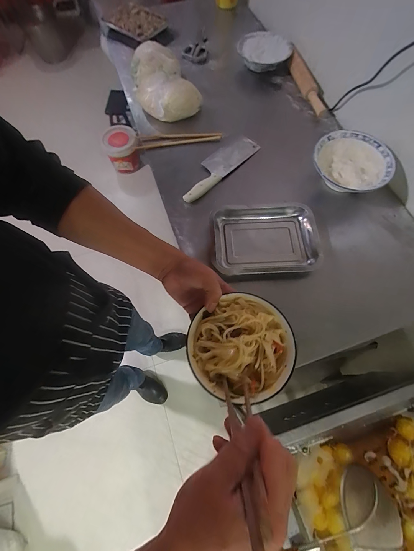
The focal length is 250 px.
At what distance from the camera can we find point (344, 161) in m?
0.661

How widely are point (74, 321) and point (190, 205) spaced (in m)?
0.391

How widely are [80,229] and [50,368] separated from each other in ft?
0.692

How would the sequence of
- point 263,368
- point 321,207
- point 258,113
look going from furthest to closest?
point 258,113 → point 321,207 → point 263,368

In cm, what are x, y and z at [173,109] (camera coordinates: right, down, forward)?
(-9.5, -47.9, 71.8)

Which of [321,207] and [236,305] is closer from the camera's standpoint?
[236,305]

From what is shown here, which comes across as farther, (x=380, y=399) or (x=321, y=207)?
(x=321, y=207)

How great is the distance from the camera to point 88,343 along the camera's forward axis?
1.478 feet

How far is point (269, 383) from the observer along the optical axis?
0.333 metres

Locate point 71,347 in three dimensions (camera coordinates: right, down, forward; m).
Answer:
(-0.219, 0.116, 0.403)

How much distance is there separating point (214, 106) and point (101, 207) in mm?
609

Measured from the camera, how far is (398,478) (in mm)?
574

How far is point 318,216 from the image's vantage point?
70.4 cm

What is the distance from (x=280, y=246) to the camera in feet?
1.981

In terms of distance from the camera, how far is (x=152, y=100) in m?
0.706

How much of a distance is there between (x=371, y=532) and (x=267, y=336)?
51.8cm

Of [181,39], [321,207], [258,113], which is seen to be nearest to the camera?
[321,207]

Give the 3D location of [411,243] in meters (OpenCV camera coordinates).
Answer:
(0.509, -0.081, 0.622)

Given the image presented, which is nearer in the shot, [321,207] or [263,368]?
[263,368]

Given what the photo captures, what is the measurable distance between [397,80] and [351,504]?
1011 millimetres

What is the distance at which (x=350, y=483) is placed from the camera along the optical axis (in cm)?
57.4

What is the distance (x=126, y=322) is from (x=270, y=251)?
41.5 cm

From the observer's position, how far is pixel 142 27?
2.808 feet
